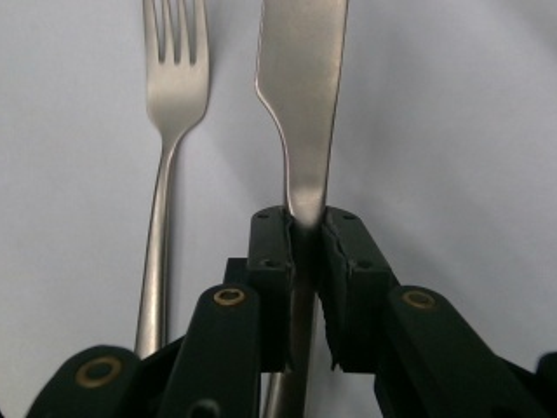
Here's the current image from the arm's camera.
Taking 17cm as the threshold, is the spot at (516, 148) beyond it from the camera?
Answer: no
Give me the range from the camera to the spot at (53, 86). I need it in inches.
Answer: 5.4in
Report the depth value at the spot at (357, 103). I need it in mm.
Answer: 131mm
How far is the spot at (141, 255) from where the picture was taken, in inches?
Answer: 5.2in
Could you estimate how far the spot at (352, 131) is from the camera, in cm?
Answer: 13.1cm
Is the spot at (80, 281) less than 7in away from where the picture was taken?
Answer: yes
